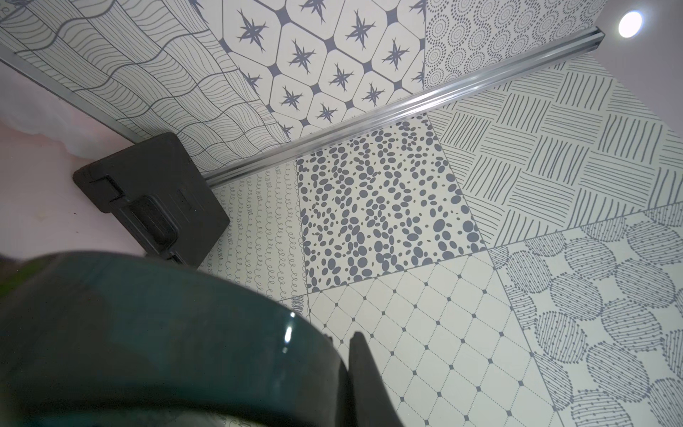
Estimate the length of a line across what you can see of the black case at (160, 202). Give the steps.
Physical size ≈ 17.7 cm
Opposite edges: (124, 226), (202, 176)
Size in the image = √((202 - 124)² + (226 - 176)²) = 93 px
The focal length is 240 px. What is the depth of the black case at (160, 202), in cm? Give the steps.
Distance = focal length · physical size / size in the image = 240 · 17.7 / 93 = 45.7 cm
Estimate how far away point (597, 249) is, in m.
0.36
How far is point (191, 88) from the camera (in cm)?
44.9
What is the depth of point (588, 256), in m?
0.36
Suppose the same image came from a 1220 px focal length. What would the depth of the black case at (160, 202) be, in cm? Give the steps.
Distance = focal length · physical size / size in the image = 1220 · 17.7 / 93 = 232.2 cm
